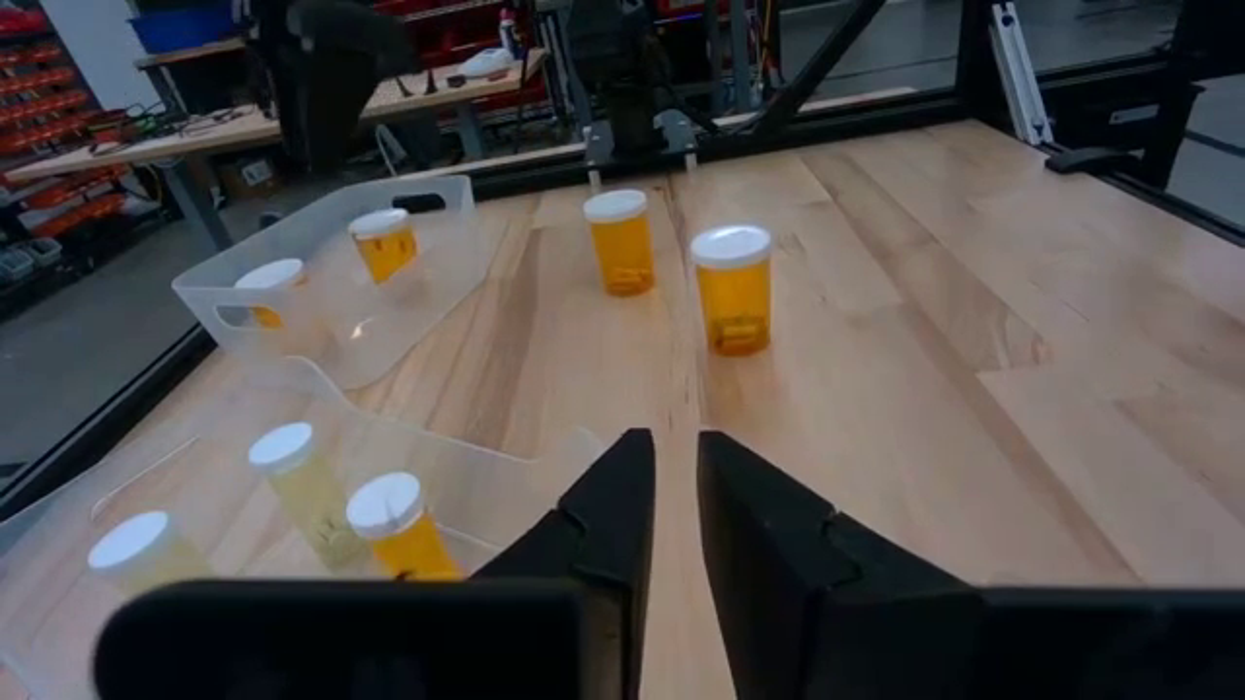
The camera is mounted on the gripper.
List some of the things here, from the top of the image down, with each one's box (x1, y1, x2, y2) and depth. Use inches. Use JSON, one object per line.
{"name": "wooden workbench", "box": [6, 49, 547, 181], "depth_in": 87.1}
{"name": "wooden workbench", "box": [352, 122, 1245, 698], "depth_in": 12.9}
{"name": "clear plastic bin", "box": [173, 177, 488, 389], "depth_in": 17.1}
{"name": "clear plastic bin", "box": [0, 358, 603, 700], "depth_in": 14.6}
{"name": "clear pill bottle", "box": [249, 422, 366, 572], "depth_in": 10.2}
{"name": "clear pill bottle", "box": [88, 511, 212, 595], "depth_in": 8.8}

